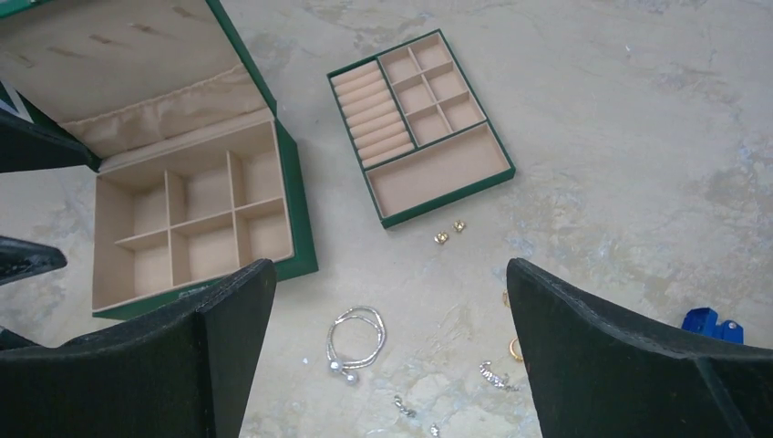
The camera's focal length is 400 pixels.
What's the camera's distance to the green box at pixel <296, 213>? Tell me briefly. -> 42.2 cm or so.
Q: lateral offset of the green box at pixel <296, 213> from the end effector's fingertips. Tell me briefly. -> 10.2 cm left, roughly.
